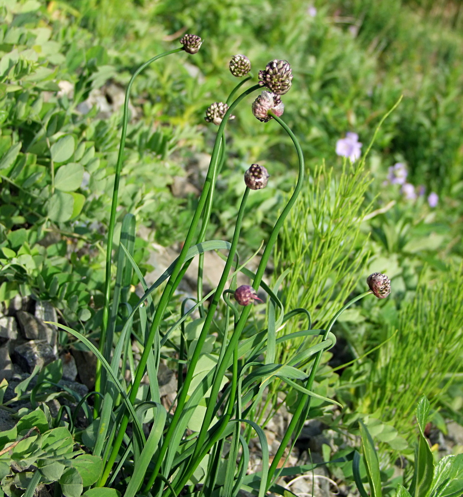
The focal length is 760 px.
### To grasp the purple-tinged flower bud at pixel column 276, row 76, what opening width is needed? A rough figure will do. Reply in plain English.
The true width of the purple-tinged flower bud at pixel column 276, row 76 is 0.02 m.

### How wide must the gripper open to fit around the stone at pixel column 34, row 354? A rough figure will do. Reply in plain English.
The width of the stone at pixel column 34, row 354 is 0.04 m.

